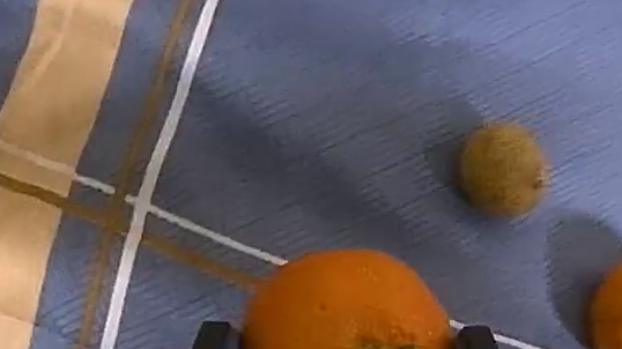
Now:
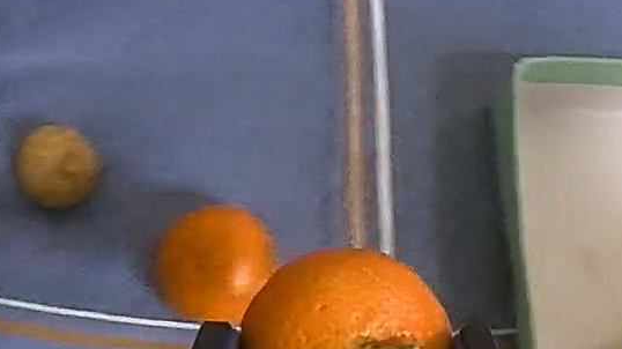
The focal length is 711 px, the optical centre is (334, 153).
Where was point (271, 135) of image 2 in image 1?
out of view
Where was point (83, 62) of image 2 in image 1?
[511, 54]
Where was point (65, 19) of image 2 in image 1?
out of view
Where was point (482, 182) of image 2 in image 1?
out of view
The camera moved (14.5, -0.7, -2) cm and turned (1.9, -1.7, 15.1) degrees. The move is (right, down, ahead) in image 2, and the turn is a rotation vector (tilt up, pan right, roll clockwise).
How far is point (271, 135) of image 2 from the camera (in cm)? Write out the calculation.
In image 1: out of view, so can't triangulate
Estimated depth ~ 24.1 cm
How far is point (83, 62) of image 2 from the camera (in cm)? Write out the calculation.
In image 1: (511, 54)
Lens distortion: too large to triangulate
Estimated depth ~ 24.4 cm
